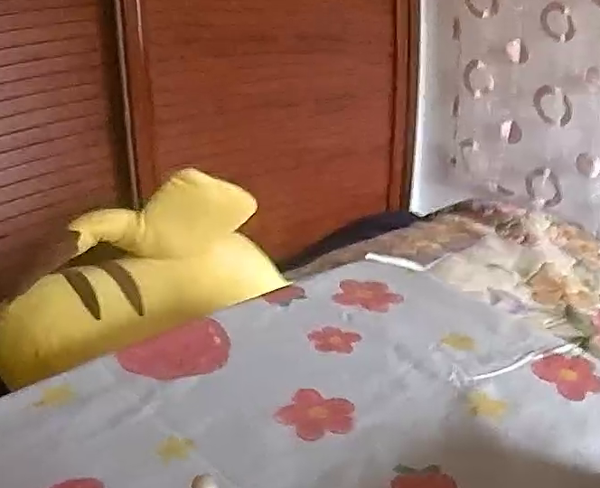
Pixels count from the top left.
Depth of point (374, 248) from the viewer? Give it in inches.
42.9
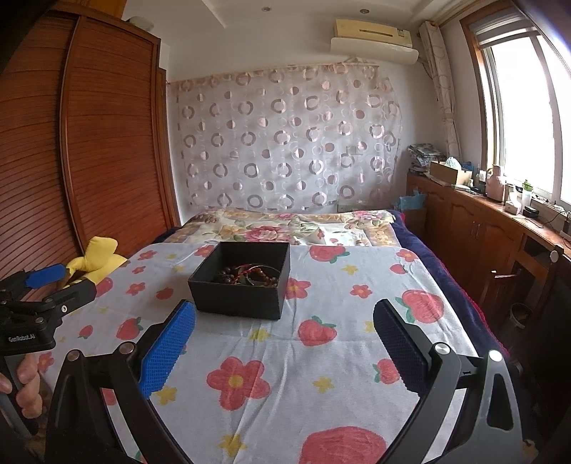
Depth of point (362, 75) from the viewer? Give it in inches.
62.0
